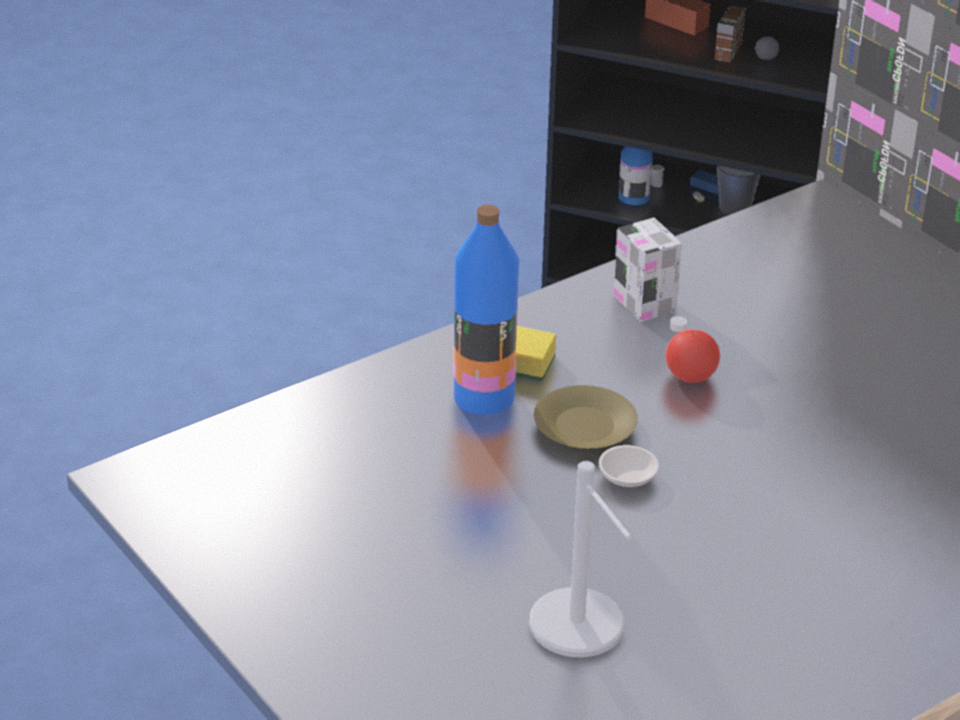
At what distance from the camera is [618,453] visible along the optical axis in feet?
9.437

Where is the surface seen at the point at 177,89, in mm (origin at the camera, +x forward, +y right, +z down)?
(5229, -752, -673)

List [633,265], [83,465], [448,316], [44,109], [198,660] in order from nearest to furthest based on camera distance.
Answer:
[633,265] → [198,660] → [83,465] → [448,316] → [44,109]

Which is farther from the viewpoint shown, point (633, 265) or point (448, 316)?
point (448, 316)

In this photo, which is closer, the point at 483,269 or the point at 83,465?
the point at 483,269

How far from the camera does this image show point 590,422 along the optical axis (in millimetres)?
2948

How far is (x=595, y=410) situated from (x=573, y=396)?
0.125ft

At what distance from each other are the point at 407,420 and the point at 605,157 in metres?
1.464

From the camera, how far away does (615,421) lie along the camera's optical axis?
2.949 metres

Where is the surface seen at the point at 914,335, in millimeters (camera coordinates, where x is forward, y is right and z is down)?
(3142, 649, -37)

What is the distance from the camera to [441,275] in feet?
14.995

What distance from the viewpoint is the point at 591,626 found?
259.6cm

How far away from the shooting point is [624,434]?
9.537 feet

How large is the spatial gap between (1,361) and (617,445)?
1.804 metres

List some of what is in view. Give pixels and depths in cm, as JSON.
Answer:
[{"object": "box", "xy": [647, 269], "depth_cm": 310.5}, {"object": "plate", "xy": [585, 416], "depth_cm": 295.9}]

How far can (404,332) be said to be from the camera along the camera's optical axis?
439.3 cm

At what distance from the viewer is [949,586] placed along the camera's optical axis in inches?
105.83

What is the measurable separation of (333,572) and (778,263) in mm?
988
